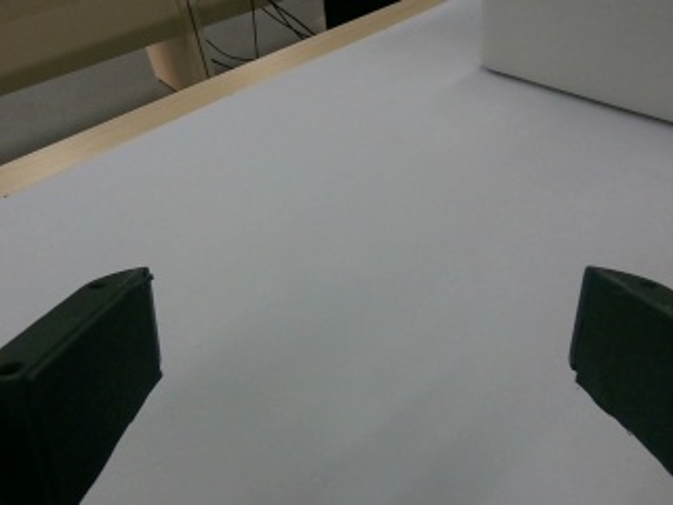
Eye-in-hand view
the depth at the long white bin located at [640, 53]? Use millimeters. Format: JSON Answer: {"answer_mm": 311}
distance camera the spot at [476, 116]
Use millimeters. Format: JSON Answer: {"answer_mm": 359}
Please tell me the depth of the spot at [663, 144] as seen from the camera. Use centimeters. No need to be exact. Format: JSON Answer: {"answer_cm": 31}
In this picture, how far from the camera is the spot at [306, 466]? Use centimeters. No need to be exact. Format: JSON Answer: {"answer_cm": 18}
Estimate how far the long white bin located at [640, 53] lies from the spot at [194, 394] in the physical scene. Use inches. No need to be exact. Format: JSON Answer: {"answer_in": 14}
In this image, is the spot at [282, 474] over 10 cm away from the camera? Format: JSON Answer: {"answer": true}
